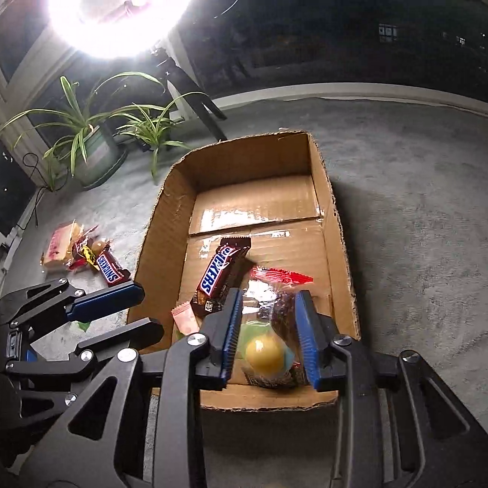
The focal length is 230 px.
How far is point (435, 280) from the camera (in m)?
0.18
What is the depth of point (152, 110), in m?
0.32
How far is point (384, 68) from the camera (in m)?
0.35
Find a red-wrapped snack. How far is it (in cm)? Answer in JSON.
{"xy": [222, 275], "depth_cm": 20.8}
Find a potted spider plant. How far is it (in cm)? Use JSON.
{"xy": [93, 155], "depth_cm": 37.5}
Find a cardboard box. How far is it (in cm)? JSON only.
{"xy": [266, 189], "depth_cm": 28.1}
